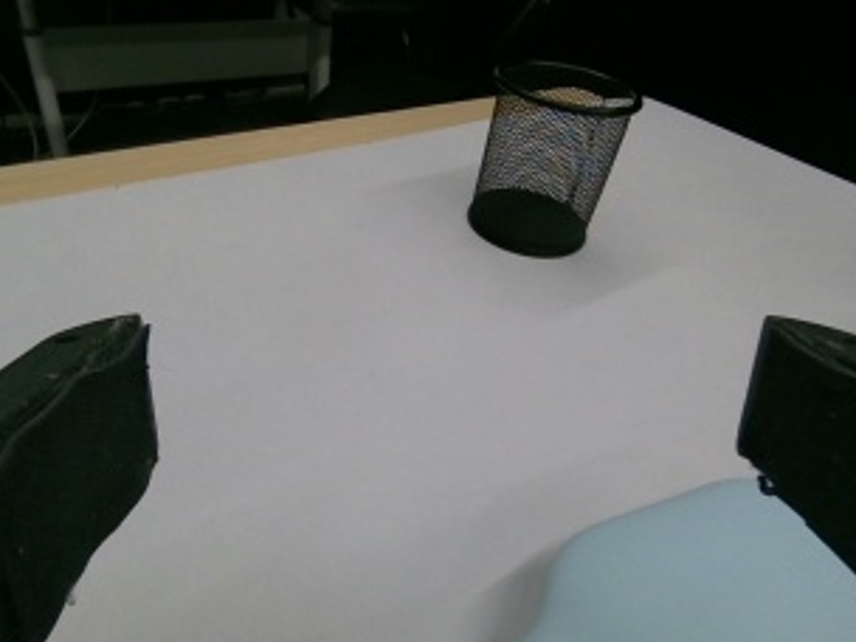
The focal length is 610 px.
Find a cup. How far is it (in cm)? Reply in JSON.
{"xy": [550, 147], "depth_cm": 35.4}
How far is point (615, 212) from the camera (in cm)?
46.3
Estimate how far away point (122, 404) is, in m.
0.08
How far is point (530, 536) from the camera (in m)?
0.24
